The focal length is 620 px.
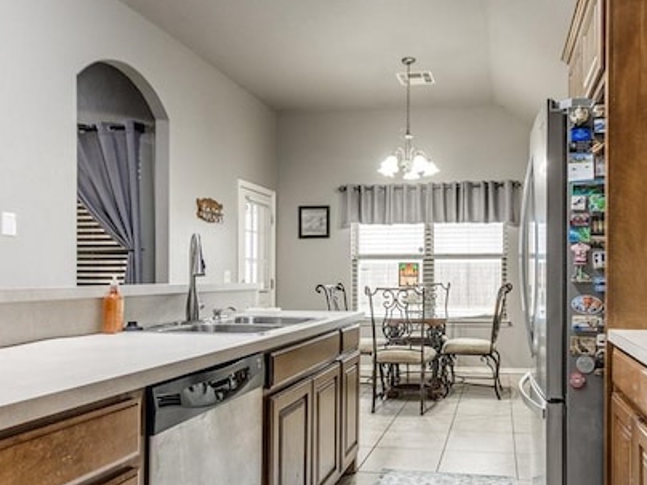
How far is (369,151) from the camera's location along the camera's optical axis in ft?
22.6

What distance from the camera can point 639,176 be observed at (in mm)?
2067

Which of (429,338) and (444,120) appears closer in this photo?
(429,338)

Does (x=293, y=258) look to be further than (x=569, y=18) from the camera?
Yes

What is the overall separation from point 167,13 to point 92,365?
11.6 feet

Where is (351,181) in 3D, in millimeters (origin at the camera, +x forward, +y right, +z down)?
(6919, 323, -675)

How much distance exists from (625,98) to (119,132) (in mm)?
4181

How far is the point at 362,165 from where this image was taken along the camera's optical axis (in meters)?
6.88

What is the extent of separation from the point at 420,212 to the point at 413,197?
6.7 inches

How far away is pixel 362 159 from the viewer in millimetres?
6895

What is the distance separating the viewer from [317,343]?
8.78ft

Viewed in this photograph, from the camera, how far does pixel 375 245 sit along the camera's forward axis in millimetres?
6866

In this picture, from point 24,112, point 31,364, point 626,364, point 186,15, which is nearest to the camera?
point 31,364

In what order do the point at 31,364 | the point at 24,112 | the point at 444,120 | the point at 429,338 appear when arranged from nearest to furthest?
1. the point at 31,364
2. the point at 24,112
3. the point at 429,338
4. the point at 444,120

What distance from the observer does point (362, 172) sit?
22.5ft

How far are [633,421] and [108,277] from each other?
179 inches

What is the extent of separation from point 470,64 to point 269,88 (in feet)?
6.65

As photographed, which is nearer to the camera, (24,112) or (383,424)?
(24,112)

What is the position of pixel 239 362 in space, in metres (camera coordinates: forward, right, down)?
(1.90, -0.25, 0.36)

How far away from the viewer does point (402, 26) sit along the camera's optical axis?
451cm

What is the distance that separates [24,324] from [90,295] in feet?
1.00

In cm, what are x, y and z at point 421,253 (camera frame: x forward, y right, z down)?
(670, 108, 12)

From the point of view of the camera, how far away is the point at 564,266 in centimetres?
228
